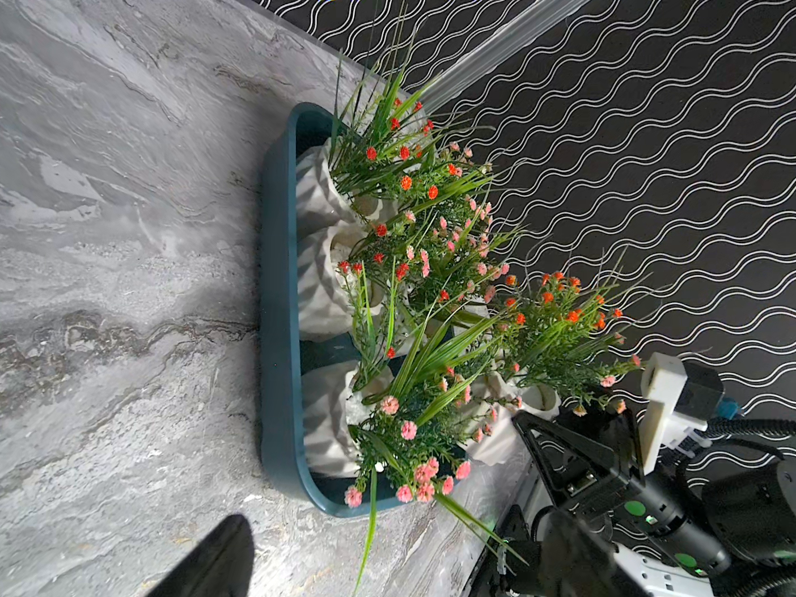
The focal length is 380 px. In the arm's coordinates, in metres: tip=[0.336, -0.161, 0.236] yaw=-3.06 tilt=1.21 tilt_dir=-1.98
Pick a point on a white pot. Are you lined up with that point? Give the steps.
White pot: at (335, 407)
Going straight down, the gripper lands at: (94, 541)
Error right in the picture ~ 0.104 m
Error up in the picture ~ 0.083 m
Picture right, in the arm's axes = (cos(yaw), sin(yaw)) = (cos(-3.06), sin(-3.06)) = (-0.997, -0.082)
Picture up, in the arm's axes = (-sin(yaw), cos(yaw)) = (0.082, -0.997)
Move = error right * picture right + error up * picture up = 0.104 * (-0.997, -0.082) + 0.083 * (0.082, -0.997) = (-0.097, -0.091) m
Goal = tip + move = (0.336, -0.161) + (-0.097, -0.091) = (0.239, -0.252) m
Distance to move = sqrt((-0.097)**2 + (-0.091)**2) = 0.133 m
Lined up (within 0.02 m)? 0.133 >= 0.02, so no
